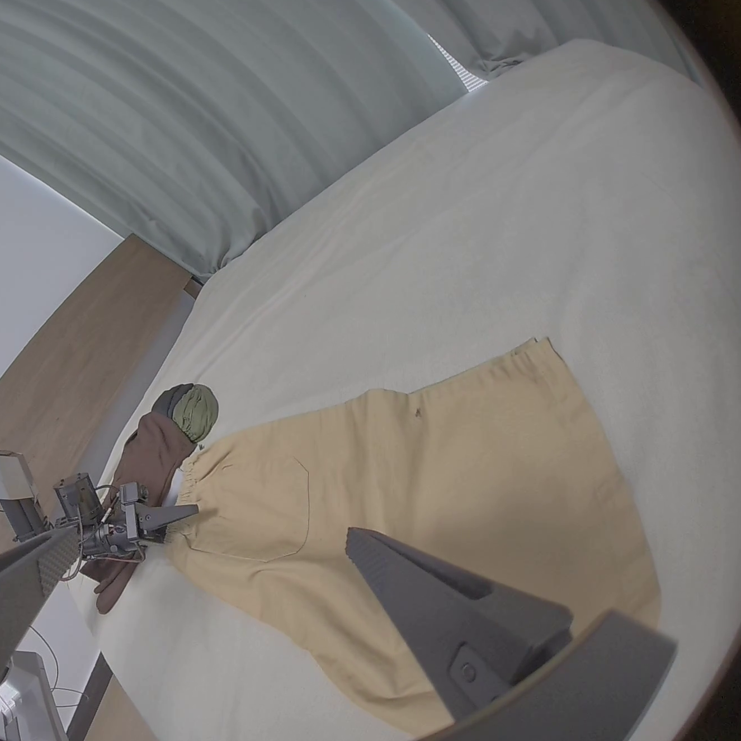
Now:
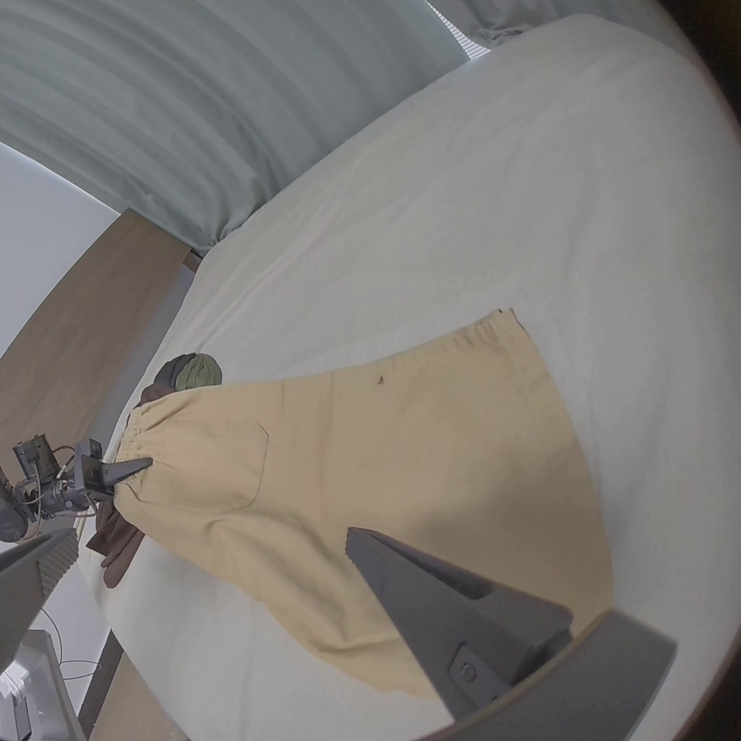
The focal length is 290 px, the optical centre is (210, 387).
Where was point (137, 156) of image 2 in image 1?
[142, 183]
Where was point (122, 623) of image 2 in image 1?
[114, 650]
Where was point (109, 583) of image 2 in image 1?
[102, 609]
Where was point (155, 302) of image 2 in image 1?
[155, 327]
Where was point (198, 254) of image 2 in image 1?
[199, 281]
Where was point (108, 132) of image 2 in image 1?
[115, 158]
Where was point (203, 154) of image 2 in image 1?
[206, 184]
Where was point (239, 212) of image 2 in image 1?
[239, 242]
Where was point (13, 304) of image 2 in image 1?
[15, 324]
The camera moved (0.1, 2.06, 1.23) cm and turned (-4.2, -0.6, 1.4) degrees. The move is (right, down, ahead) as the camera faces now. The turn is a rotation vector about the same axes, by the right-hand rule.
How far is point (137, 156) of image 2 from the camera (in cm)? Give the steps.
Same point in image 1: (142, 183)
Lens distortion: too large to triangulate
Estimated depth ≈ 106.4 cm
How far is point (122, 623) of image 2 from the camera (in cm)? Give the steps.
Same point in image 1: (114, 650)
Lens distortion: too large to triangulate
Estimated depth ≈ 38.9 cm
